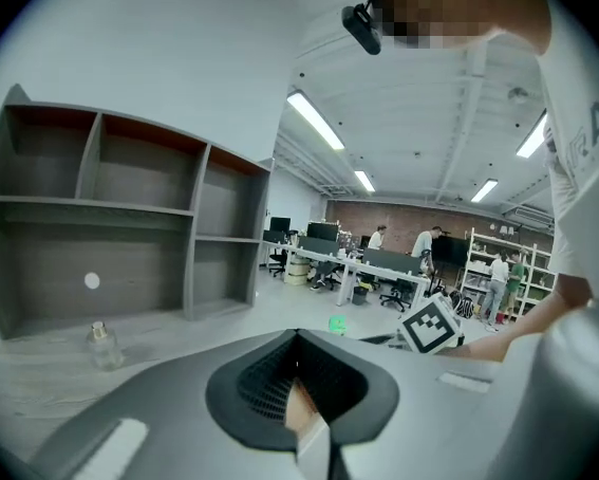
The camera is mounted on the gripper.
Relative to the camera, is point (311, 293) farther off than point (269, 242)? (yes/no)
no
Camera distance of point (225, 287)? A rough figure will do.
approximately 0.6 m
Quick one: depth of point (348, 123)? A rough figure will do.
approximately 2.2 m
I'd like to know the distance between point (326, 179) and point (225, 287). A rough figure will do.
approximately 4.3 m
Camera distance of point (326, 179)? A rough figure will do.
approximately 4.3 m
